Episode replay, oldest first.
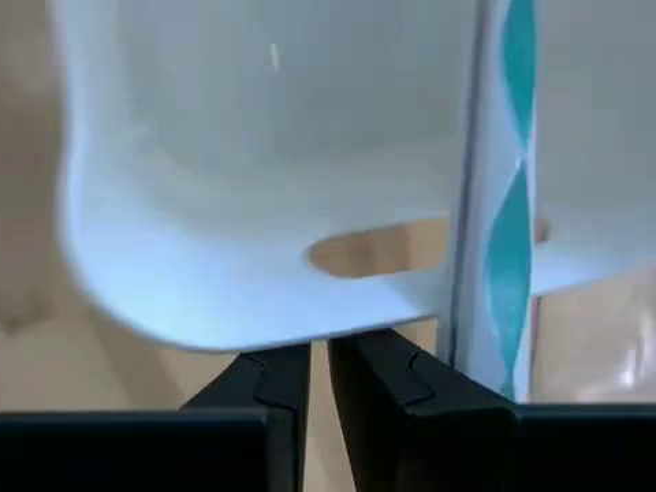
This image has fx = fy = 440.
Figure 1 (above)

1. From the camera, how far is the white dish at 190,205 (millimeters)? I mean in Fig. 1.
136
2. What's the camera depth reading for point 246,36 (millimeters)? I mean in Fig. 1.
129
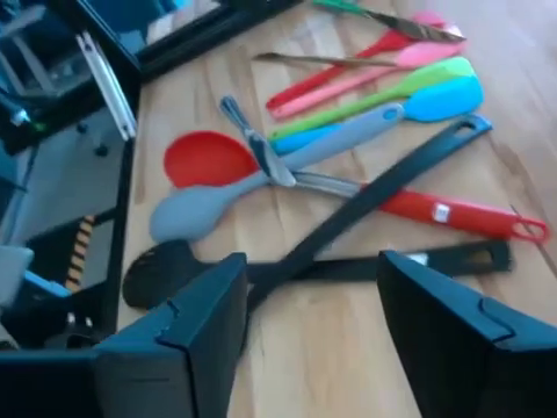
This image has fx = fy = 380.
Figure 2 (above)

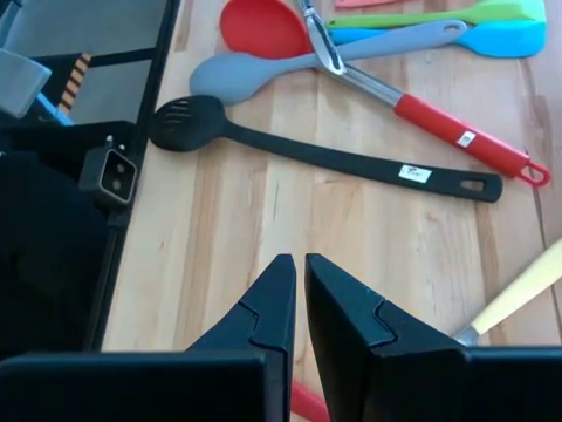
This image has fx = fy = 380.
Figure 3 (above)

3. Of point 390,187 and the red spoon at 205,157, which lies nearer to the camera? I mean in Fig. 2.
point 390,187
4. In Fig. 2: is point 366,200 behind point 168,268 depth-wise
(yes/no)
No
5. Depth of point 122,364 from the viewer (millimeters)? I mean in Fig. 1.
159
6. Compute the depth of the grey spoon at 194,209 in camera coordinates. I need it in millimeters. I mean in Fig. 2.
369
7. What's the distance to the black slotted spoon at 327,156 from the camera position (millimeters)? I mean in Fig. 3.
350
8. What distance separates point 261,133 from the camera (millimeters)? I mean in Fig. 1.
142
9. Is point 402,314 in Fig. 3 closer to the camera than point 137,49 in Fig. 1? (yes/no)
Yes
